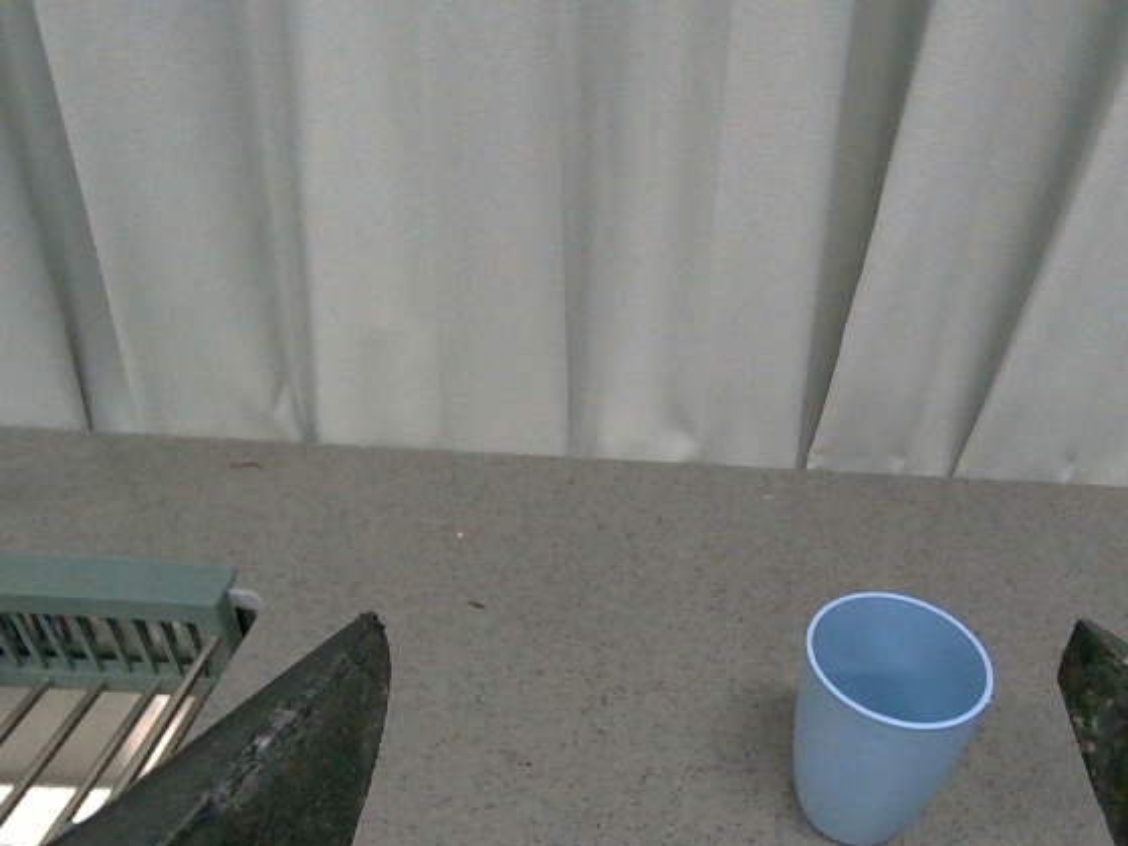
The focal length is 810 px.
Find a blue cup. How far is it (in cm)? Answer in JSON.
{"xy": [898, 681], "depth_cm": 39.4}
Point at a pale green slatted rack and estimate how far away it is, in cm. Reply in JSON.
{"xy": [95, 626], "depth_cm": 50.6}
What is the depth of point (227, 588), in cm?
50.4
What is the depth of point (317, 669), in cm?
8.4
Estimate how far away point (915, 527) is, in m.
0.611
